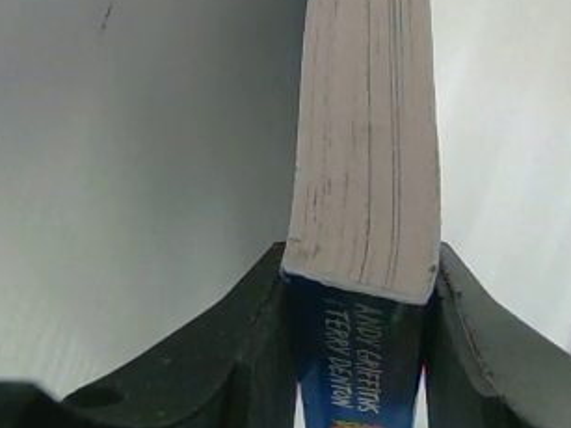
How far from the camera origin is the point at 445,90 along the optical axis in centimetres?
30.1

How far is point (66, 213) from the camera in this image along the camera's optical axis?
0.19 m

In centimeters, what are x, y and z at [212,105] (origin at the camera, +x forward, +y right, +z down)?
(20.4, -2.0, -3.0)

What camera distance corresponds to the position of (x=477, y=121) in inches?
13.35

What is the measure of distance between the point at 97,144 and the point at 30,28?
0.04 m

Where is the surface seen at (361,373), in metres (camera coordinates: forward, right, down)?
(0.127, 0.013, 0.027)

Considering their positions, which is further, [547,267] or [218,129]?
[547,267]

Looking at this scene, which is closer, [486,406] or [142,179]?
[486,406]

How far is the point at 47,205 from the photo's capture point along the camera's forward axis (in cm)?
18.0

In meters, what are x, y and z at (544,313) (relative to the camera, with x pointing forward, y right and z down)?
(0.638, 0.231, 0.089)

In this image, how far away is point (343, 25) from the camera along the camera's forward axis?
139 mm

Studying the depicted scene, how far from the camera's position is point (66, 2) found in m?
0.16

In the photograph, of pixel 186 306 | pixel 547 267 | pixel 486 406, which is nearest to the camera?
pixel 486 406

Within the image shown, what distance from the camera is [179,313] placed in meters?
0.24

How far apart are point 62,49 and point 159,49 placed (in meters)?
0.03

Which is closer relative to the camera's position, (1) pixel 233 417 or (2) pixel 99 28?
(1) pixel 233 417

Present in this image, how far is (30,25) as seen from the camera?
0.506 feet

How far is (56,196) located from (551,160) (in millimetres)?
353

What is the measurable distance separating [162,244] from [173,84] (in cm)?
5.1

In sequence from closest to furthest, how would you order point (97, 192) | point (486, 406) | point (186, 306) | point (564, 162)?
point (486, 406), point (97, 192), point (186, 306), point (564, 162)

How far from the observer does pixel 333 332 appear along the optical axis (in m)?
0.12

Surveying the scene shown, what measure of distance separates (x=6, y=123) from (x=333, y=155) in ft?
0.26
